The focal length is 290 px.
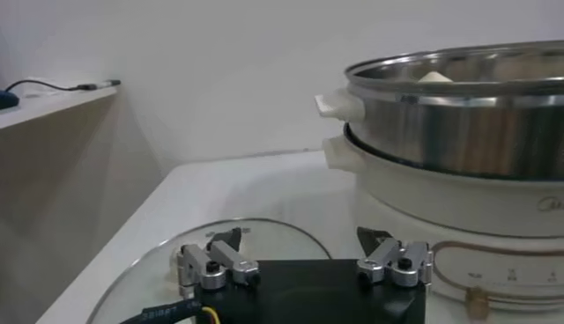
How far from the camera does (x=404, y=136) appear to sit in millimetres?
253

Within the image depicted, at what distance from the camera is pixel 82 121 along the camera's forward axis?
27.46 inches

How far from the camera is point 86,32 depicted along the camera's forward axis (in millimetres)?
619

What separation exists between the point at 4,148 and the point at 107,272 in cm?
59.5

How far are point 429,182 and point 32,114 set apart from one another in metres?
0.559

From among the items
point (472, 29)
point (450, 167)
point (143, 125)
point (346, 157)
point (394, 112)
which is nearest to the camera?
point (450, 167)

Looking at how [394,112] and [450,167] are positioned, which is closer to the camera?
[450,167]

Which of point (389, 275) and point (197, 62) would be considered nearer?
point (389, 275)

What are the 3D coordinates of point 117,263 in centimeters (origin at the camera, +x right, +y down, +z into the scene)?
(-23.6, 13.9, 41.4)

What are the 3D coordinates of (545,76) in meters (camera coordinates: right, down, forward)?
(0.345, -0.119, 0.379)

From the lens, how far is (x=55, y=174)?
2.485 ft

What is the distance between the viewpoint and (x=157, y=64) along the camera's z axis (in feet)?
2.110

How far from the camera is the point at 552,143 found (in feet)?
0.653

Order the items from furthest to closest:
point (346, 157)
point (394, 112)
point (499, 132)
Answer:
point (346, 157)
point (394, 112)
point (499, 132)

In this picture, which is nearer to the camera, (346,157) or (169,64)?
(346,157)

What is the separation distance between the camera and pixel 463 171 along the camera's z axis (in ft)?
0.750

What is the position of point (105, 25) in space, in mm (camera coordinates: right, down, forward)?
(-377, -300, 613)

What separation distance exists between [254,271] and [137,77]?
0.646 m

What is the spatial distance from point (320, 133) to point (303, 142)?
0.045 meters

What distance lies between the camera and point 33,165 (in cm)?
74.8

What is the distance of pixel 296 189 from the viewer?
0.550 meters

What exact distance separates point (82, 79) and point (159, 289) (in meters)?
0.556

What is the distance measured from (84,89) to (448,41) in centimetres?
76.3
